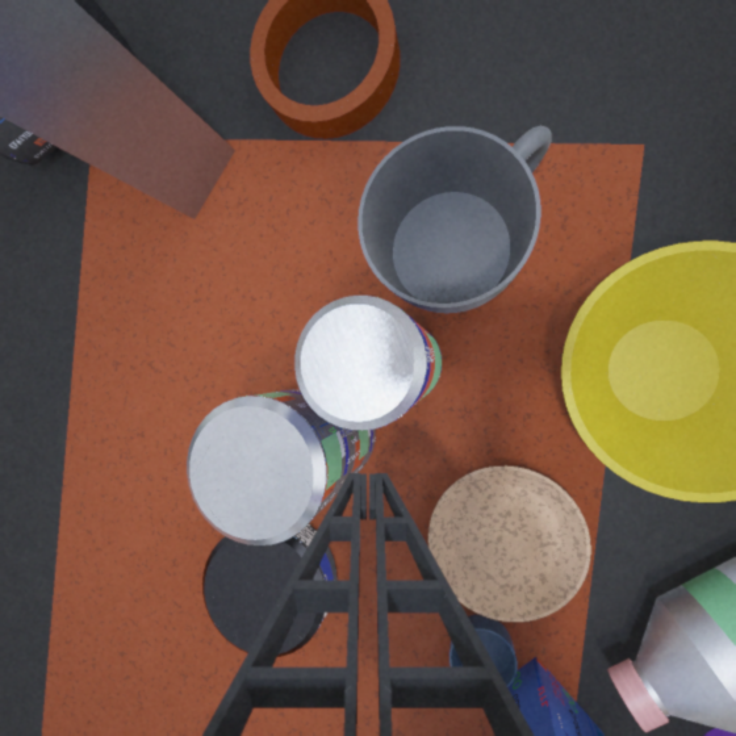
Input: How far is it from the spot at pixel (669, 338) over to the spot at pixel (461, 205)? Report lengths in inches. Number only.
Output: 5.8
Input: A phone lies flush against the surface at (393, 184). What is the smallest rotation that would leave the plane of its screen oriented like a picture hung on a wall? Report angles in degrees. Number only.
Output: 3
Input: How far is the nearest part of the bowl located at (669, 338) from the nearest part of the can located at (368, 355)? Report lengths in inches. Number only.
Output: 2.5
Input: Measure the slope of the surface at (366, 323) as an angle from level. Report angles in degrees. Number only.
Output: 0
